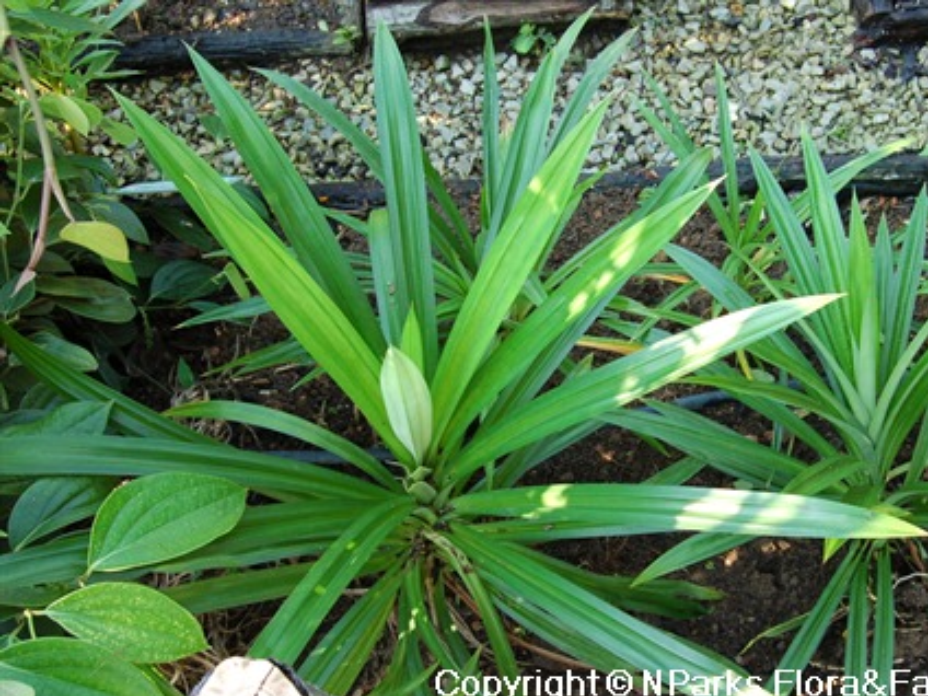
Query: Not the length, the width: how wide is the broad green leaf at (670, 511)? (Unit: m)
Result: roughly 0.04m
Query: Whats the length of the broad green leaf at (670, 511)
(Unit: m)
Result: I make the broad green leaf at (670, 511) about 0.50m.
